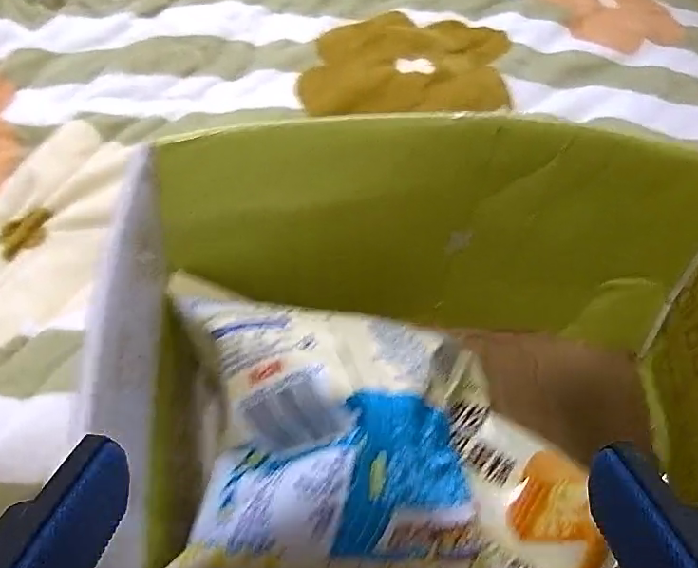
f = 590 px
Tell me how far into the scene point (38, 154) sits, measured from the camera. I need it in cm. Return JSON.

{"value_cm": 54.9}

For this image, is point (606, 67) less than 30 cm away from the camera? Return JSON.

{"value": false}

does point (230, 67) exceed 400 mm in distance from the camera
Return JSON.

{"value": true}

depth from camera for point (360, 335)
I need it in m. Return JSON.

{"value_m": 0.186}

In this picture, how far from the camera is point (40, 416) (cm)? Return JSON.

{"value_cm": 40.1}

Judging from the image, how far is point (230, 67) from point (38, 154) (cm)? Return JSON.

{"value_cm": 23.8}

